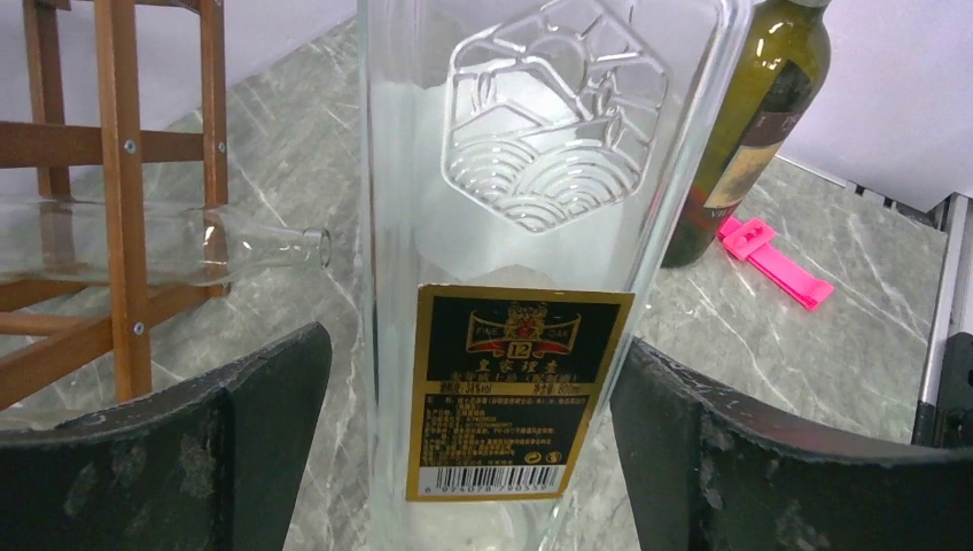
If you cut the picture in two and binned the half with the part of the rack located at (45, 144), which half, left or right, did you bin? left
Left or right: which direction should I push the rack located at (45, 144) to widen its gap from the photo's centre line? left
